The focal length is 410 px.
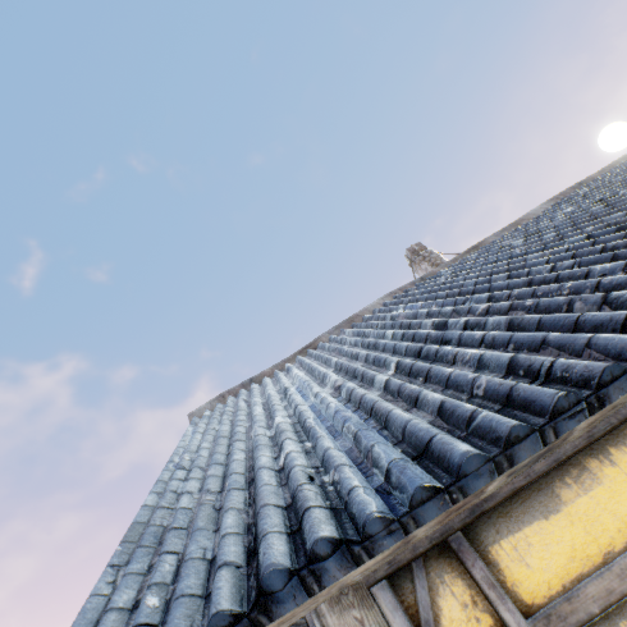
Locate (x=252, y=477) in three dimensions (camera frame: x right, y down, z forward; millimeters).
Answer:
(-362, 970, 2353)

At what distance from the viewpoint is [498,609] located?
1.62 metres

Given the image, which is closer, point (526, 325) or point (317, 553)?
point (317, 553)

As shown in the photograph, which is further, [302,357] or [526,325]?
[302,357]

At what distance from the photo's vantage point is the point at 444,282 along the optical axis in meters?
4.94

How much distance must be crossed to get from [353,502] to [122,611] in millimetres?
1096

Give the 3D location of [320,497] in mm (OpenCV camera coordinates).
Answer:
(24, 762, 1680)

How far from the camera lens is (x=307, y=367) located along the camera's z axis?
4696 millimetres

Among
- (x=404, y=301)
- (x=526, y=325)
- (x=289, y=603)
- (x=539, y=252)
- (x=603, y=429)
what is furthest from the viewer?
(x=404, y=301)

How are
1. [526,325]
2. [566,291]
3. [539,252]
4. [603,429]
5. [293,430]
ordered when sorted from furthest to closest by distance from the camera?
1. [539,252]
2. [293,430]
3. [566,291]
4. [526,325]
5. [603,429]

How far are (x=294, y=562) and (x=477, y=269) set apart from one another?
3.90 meters

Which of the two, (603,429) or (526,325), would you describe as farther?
(526,325)

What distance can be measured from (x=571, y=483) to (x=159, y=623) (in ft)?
5.84

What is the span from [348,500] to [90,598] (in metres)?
1.35

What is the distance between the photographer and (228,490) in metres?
2.14

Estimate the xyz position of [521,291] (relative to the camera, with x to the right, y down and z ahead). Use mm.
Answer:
(1379, -140, 2880)

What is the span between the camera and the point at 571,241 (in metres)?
3.54

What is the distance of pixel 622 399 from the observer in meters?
1.67

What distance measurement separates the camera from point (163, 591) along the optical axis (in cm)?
161

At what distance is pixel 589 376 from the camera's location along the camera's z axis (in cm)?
150

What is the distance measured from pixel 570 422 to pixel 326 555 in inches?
36.8

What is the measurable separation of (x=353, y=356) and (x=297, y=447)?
5.47 feet

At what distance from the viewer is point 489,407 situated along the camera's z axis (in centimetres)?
172
